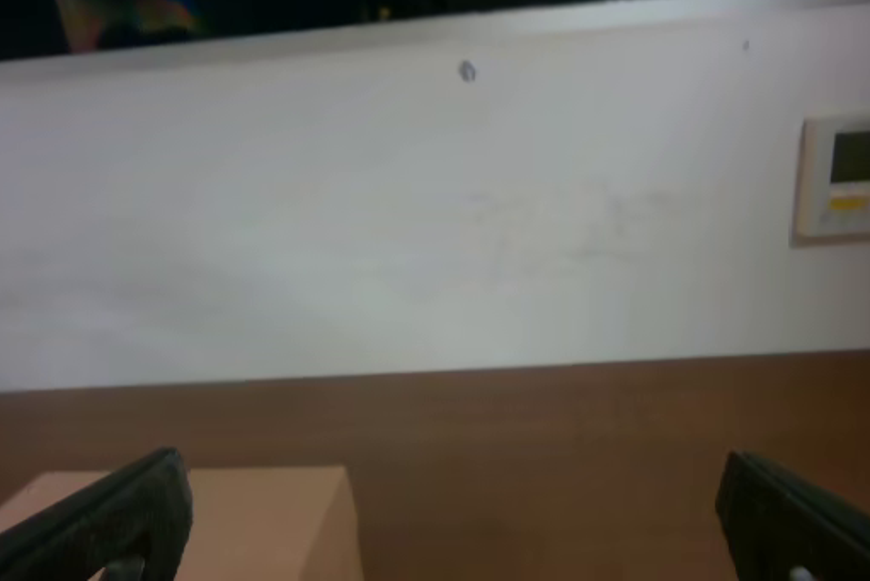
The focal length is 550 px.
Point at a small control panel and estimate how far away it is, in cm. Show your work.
Position in the image: (864, 171)
Edges: (867, 115), (867, 234)
Size in the image = 234 - 115 = 119 px
True size ~ 12.3 cm
Distance from the camera = focal length * true size / size in the image = 550 * 12.3 / 119 = 56.8 cm
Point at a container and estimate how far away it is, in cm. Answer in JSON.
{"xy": [242, 517], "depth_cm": 28.9}
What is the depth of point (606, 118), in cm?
56.5
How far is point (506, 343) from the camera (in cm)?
64.5
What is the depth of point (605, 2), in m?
0.588
